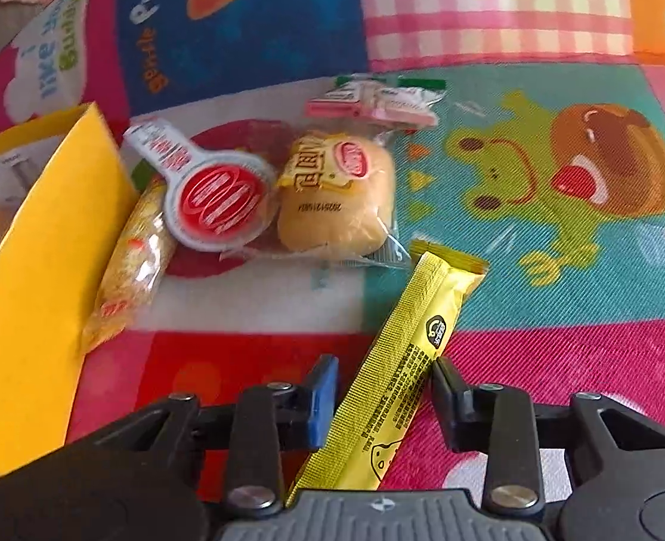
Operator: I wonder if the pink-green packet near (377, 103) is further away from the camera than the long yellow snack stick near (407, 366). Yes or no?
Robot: Yes.
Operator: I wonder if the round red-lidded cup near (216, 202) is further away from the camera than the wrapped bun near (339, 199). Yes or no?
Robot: Yes.
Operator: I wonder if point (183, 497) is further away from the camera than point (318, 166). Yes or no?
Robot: No.
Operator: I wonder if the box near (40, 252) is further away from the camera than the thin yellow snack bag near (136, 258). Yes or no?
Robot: No.
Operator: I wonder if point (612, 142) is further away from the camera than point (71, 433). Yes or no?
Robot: Yes.
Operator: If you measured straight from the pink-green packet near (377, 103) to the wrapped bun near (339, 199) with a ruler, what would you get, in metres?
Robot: 0.072
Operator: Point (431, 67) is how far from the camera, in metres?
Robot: 0.278
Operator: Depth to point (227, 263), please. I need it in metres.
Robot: 0.223
